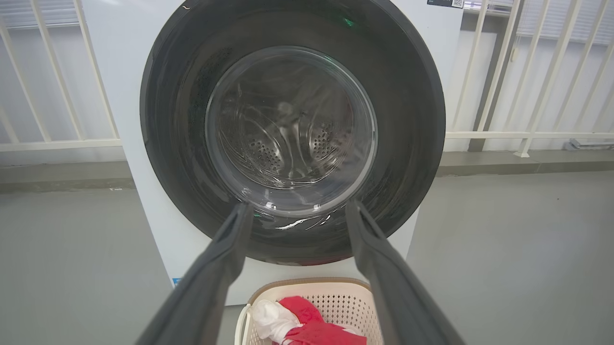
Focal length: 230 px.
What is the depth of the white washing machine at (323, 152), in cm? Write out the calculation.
Physical size ≈ 55.8 cm
Edge pixels: (125, 152), (440, 152)
Size in the image = 440 - 125 = 315 px
Distance from the camera = focal length · physical size / size in the image = 230 · 55.8 / 315 = 40.7 cm
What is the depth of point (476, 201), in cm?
117.6
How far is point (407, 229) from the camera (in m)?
0.576
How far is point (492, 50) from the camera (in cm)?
142.7
